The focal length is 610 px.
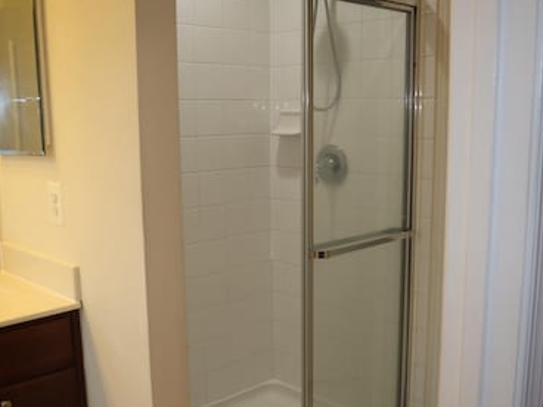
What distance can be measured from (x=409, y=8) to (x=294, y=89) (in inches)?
30.3

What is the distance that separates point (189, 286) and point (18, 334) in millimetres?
1286

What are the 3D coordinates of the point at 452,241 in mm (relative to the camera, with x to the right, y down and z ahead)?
(268, 56, 898)

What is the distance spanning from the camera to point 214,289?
3.17 meters

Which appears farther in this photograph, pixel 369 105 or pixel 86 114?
pixel 369 105

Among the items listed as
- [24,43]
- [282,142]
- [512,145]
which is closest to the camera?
[512,145]

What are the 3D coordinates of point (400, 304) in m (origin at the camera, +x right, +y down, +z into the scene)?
(0.60, 0.47, 2.80)

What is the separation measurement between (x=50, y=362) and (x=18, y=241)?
0.56 meters

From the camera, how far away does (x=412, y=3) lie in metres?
2.63

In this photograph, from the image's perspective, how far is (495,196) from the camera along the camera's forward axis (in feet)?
2.77

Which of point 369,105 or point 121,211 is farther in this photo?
point 369,105

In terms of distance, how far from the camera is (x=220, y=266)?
3194 millimetres

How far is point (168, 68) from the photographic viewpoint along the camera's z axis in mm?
1668

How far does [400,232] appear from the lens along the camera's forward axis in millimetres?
2750

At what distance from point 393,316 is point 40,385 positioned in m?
1.59

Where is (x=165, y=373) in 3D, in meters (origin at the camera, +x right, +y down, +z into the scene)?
(-0.30, 0.49, 1.74)

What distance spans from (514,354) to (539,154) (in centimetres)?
28

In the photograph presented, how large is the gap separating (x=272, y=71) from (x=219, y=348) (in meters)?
1.50

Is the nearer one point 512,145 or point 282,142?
point 512,145

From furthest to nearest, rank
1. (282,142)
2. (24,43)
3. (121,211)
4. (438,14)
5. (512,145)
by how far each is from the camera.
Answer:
(282,142), (438,14), (24,43), (121,211), (512,145)

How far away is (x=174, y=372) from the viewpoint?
69.3 inches

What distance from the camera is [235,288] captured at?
3261mm

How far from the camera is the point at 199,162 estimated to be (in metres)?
3.06
